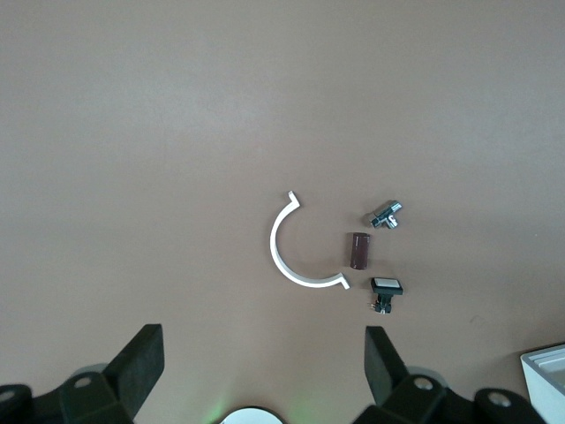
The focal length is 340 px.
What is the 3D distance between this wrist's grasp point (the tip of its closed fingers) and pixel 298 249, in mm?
461

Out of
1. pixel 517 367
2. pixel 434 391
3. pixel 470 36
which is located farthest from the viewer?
pixel 517 367

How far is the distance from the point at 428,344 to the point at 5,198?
0.841 m

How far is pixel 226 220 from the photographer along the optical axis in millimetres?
622

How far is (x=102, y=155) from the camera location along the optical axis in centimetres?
61.2

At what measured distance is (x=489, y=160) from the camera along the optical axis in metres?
0.576

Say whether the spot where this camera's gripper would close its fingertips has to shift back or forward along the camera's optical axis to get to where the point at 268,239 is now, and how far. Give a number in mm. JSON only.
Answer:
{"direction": "forward", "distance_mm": 460}

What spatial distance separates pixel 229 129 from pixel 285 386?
0.505 metres

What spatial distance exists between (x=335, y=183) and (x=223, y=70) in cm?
27.0

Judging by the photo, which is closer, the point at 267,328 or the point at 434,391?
the point at 434,391

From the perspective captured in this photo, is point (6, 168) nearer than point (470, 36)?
No

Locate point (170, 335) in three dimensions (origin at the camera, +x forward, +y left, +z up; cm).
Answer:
(66.9, 22.5, -23.4)

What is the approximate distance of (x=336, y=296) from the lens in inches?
25.03

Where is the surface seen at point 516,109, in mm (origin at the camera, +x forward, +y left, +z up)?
(559, -380, 176)

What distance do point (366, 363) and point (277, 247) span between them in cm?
48.2

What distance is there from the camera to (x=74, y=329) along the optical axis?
0.679m

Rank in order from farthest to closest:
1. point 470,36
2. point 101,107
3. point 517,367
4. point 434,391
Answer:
point 517,367 → point 101,107 → point 470,36 → point 434,391

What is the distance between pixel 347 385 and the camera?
0.668 meters

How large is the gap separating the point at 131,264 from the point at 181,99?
31.9 cm

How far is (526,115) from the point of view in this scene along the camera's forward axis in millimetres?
560

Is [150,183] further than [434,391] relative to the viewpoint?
Yes

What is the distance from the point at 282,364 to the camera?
2.189ft

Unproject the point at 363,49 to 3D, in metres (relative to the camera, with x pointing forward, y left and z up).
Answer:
(0.556, -0.128, 0.271)

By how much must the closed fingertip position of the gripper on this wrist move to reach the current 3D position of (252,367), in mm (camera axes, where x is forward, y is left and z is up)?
(507, 55, -236)

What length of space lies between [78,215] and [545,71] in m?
0.842

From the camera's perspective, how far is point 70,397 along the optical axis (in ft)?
0.331

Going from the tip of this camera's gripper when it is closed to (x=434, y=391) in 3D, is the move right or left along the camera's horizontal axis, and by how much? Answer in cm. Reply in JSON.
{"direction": "right", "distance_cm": 5.5}
